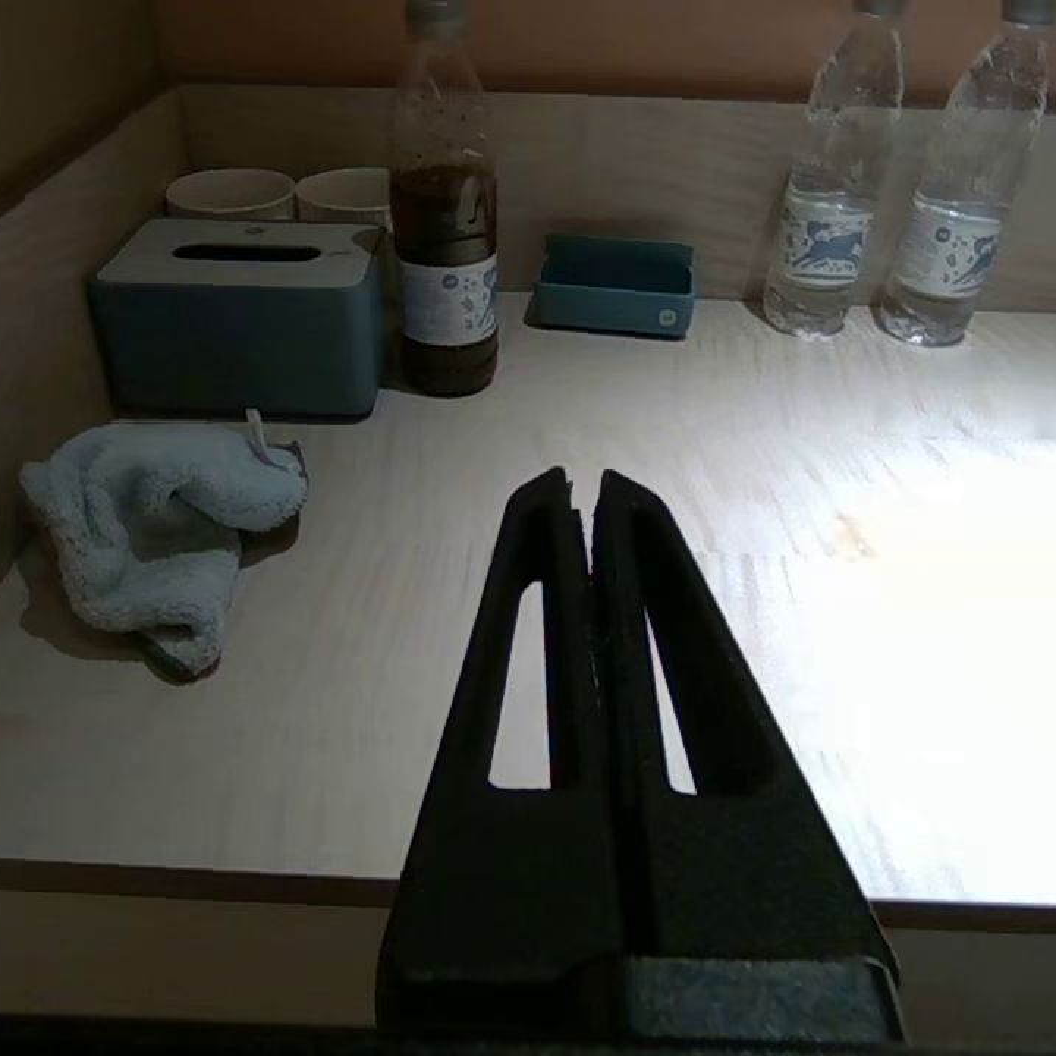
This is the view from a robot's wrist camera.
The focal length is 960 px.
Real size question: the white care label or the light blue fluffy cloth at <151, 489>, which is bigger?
The light blue fluffy cloth.

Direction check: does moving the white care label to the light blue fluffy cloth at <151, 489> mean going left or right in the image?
Left.

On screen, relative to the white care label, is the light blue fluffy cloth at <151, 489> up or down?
Down.

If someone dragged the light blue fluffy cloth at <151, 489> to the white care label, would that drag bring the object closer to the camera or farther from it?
Farther.

